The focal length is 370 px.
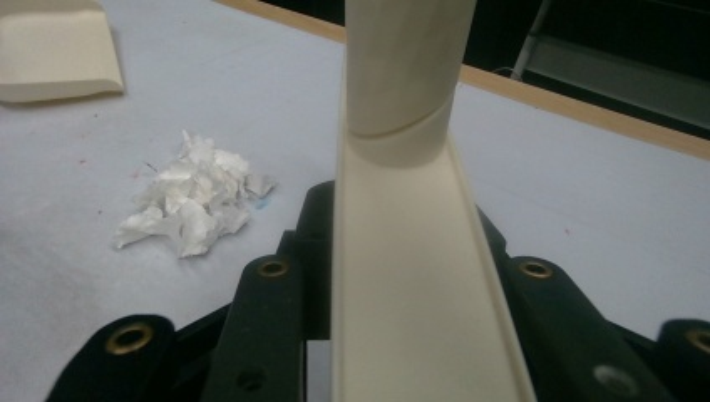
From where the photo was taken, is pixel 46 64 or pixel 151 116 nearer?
pixel 151 116

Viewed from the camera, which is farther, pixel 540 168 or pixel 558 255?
pixel 540 168

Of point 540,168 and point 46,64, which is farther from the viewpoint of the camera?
point 46,64

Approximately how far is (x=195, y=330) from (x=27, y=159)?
28.3 cm

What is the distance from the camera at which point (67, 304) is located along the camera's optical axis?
18.3cm

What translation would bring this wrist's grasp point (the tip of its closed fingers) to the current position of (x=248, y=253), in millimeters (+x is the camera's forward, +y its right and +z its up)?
(102, -71, -25)

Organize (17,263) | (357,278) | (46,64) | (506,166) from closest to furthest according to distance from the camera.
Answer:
(357,278), (17,263), (506,166), (46,64)

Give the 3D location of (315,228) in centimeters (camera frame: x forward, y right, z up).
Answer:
(8.8, -0.9, -0.7)

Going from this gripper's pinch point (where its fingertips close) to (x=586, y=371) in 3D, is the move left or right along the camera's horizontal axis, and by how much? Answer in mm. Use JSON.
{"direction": "right", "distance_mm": 24}

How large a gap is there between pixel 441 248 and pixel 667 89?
1729mm

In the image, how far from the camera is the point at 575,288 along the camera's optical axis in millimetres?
68

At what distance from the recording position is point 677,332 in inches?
2.37

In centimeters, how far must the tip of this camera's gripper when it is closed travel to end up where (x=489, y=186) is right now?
18.9

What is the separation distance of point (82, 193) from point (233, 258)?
0.12 metres

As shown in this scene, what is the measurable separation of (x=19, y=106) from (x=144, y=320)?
14.02 inches

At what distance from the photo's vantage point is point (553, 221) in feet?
0.83

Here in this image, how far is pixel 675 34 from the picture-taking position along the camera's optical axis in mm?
1219

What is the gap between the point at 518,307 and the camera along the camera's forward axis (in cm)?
6.7

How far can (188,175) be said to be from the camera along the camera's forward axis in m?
0.26

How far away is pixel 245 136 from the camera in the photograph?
0.30 metres

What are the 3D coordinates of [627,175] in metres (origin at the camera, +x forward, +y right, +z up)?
(0.300, 0.227, 0.021)

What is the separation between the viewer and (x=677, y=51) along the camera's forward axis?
1.24 m

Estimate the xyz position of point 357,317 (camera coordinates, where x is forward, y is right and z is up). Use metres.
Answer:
(0.067, 0.001, -0.022)

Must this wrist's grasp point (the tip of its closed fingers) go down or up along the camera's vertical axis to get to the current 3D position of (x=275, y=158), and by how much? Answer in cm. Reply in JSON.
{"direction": "up", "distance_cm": 3.9}

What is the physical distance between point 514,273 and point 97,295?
0.20 meters

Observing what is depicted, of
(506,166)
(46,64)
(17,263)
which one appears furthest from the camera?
(46,64)

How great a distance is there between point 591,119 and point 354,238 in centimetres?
42.3
